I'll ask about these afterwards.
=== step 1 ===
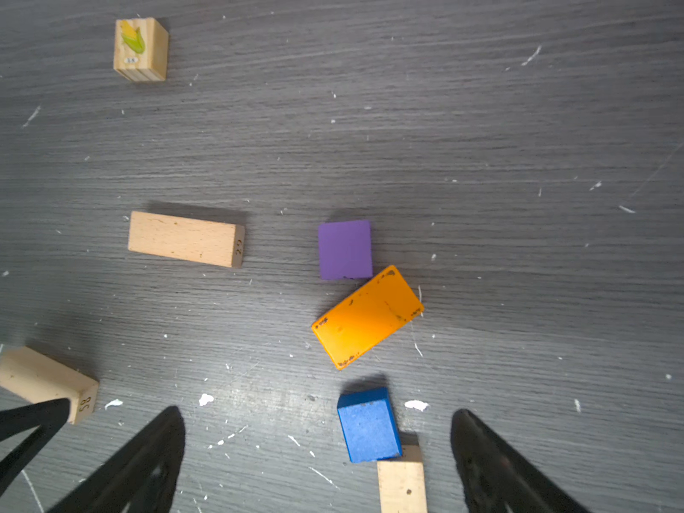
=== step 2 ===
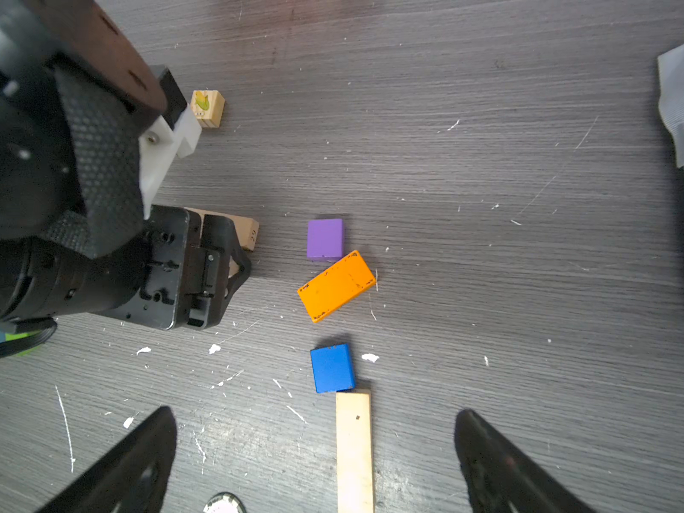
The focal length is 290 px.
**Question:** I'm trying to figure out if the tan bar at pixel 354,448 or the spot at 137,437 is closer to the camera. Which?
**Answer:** spot at 137,437

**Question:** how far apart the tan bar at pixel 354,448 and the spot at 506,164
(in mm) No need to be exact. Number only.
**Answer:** 232

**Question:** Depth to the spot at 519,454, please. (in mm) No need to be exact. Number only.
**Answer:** 74

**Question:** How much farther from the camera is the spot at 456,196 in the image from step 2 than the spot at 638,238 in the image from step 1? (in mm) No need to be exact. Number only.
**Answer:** 80

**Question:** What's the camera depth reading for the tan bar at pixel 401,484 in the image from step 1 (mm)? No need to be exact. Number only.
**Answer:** 160

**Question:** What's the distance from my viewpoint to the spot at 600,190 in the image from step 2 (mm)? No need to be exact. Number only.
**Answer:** 225

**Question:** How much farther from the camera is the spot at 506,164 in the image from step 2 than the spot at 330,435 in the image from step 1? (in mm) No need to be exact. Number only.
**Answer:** 61

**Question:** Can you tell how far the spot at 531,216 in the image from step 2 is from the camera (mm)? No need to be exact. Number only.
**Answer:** 229

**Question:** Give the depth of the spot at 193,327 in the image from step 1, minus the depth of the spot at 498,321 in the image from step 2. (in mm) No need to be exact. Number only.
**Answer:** -31

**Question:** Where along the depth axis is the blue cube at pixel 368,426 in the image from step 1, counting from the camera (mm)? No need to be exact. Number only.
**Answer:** 160

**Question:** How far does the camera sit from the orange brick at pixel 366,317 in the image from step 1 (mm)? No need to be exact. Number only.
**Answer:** 161

